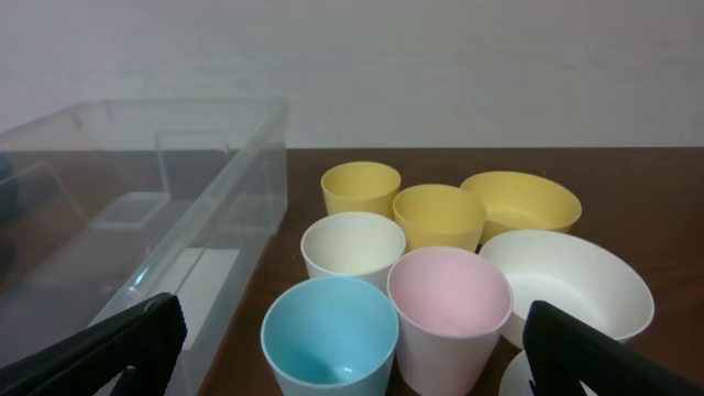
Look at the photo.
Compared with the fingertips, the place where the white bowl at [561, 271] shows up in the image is higher.
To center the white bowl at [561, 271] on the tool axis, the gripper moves 0.192 meters right and 0.125 meters down.
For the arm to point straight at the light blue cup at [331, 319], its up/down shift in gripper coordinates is 0.107 meters down.
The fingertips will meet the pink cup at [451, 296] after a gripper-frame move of 0.074 meters right, 0.103 meters down and 0.135 meters forward.
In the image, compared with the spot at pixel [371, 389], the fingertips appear higher.
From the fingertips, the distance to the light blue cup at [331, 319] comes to 0.157 meters.
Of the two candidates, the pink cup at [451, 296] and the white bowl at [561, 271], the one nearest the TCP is the pink cup.
